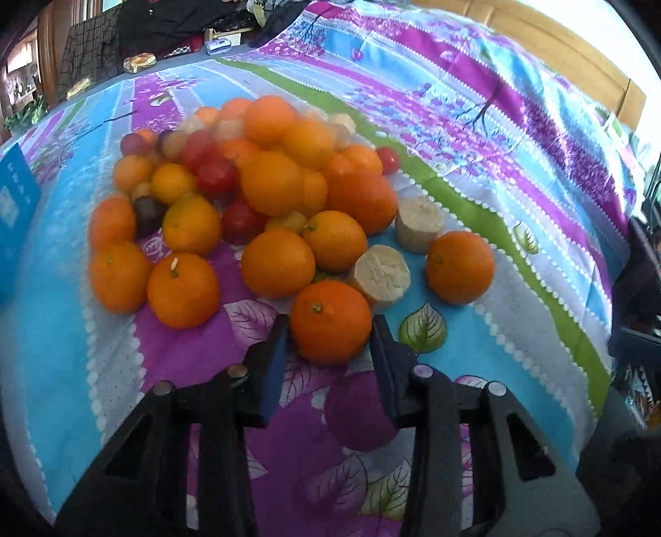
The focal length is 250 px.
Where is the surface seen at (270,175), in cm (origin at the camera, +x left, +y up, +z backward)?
(2.9, 4.5, -12.3)

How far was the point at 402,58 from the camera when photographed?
44.5 cm

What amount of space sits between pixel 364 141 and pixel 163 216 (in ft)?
0.699

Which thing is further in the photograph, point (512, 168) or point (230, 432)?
point (512, 168)

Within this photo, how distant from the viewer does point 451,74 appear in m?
0.404

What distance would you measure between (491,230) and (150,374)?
0.878 feet

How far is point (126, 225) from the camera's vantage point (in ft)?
0.398

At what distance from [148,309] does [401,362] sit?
129 mm

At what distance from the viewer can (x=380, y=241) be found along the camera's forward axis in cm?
17.0

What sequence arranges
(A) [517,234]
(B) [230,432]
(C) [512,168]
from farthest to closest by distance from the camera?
(C) [512,168] → (A) [517,234] → (B) [230,432]

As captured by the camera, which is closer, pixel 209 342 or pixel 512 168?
pixel 209 342

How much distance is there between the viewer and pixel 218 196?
14.7 cm

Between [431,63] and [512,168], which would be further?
[431,63]

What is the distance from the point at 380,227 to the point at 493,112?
486 mm

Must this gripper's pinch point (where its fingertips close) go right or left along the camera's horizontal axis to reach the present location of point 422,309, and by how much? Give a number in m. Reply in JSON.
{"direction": "right", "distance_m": 0.057}

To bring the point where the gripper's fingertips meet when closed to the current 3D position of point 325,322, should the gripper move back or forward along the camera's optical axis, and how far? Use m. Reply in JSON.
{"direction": "back", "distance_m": 0.031}

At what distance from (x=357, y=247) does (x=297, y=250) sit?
0.036m

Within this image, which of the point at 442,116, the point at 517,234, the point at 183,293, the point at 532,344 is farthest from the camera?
the point at 442,116

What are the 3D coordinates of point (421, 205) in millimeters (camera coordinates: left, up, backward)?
(-65, 39, -163)

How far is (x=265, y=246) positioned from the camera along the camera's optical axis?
0.393 feet

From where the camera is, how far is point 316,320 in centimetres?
10.0

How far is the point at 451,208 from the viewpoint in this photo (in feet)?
0.673

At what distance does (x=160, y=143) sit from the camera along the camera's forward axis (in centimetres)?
16.4

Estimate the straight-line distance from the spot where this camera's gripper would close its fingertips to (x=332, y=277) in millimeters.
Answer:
30

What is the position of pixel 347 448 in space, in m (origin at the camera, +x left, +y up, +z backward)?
(-0.009, -0.083, -0.090)

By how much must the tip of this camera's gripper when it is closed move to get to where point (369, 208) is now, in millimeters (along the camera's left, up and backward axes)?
(-27, 68, -22)
